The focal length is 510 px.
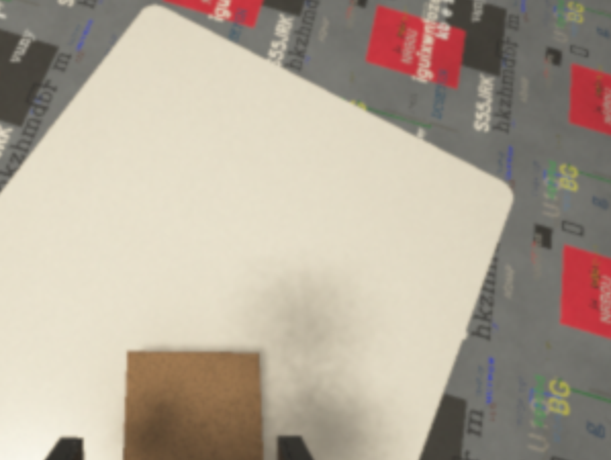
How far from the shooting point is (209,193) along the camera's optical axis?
0.373 meters

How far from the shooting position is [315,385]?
1.128ft

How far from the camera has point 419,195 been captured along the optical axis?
42.5cm

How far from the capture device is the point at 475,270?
1.356 ft

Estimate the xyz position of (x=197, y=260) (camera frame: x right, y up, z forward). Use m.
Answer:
(-0.079, -0.022, 0.351)

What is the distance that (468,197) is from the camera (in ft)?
1.434

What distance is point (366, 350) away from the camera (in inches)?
14.33

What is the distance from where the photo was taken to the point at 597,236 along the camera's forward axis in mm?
459

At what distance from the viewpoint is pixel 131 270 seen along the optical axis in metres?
0.334

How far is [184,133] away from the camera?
0.386 meters
